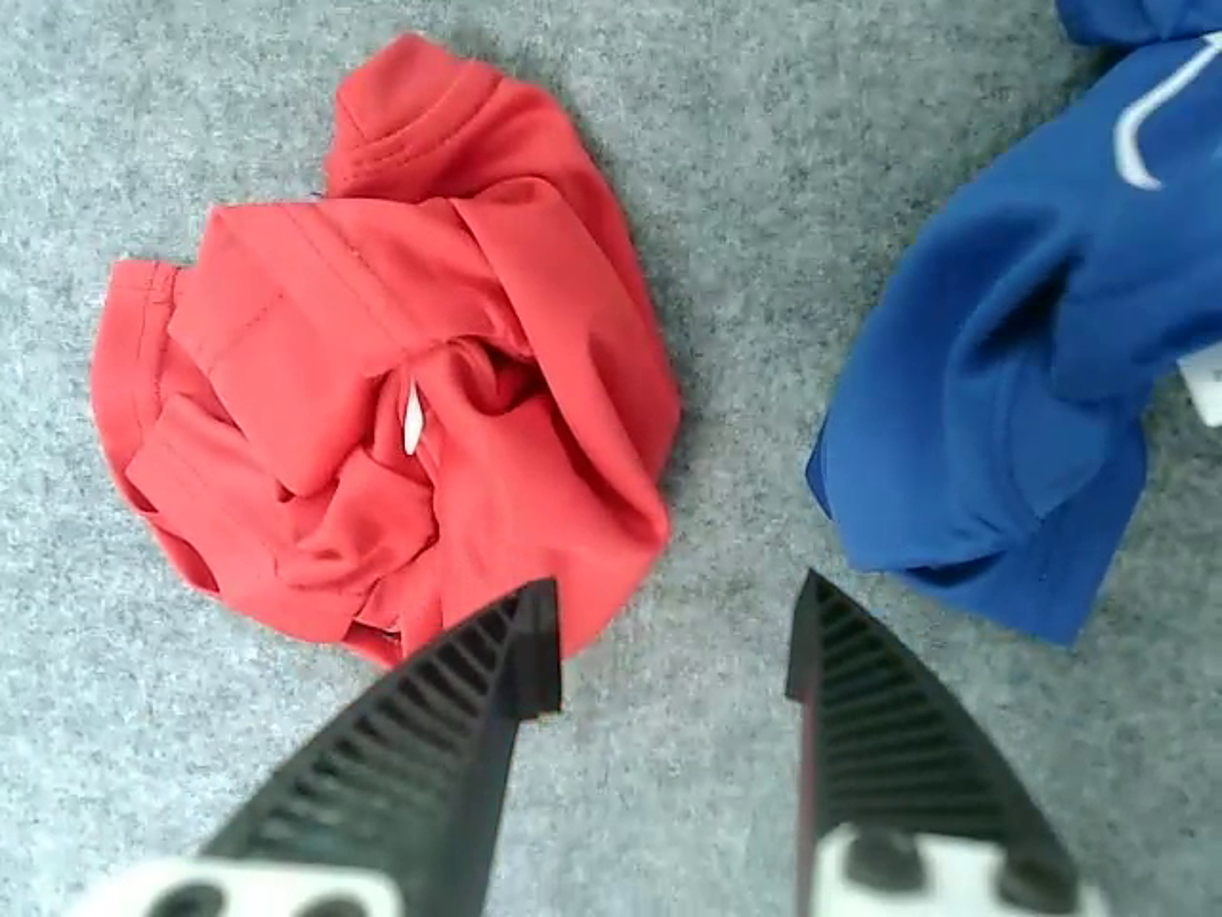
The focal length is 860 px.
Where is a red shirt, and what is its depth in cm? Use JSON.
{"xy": [396, 409], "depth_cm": 21.0}
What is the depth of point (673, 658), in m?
0.26
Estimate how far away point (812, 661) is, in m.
0.11
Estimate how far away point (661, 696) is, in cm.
25.9
